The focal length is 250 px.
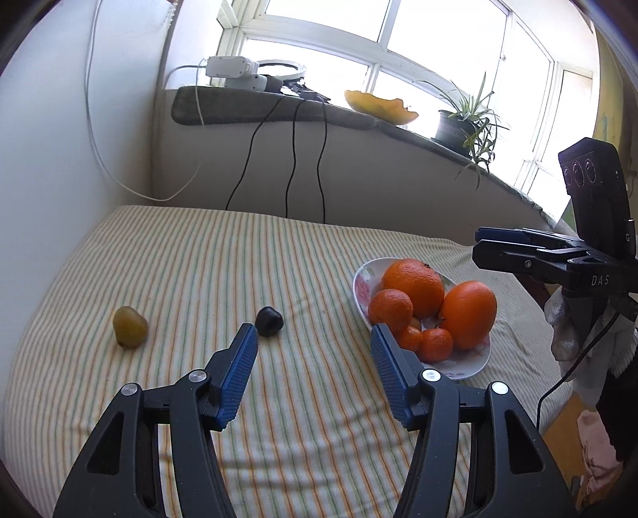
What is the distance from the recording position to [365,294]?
24.9 centimetres

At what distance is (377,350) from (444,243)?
44.4cm

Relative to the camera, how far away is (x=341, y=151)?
0.476 meters

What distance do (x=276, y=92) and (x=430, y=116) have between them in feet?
3.787

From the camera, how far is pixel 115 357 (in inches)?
5.48

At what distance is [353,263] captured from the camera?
1.087ft

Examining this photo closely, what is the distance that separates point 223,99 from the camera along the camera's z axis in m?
0.372

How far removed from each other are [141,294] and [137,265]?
0.048 meters

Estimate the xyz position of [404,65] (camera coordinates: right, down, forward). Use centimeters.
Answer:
(48.5, -106.9, 92.1)

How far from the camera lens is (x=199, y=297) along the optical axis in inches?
8.67

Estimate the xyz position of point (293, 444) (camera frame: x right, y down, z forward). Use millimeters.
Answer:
(-14, 123, 135)

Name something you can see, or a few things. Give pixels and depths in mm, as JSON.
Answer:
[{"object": "striped cloth", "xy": [199, 259], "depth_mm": 261}, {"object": "flowered white plate", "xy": [361, 285], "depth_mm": 252}, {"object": "yellow-green fruit", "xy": [130, 327], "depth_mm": 149}, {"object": "dark plum", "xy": [269, 321], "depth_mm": 204}, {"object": "potted plant", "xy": [463, 124], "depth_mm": 477}]

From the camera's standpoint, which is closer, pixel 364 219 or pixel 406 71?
pixel 364 219

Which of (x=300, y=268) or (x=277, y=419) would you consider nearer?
(x=277, y=419)

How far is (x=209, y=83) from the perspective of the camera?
0.393 metres

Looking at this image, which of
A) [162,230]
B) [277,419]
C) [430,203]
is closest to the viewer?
[277,419]

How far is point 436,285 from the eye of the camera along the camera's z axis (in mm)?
230

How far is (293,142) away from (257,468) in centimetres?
49.4
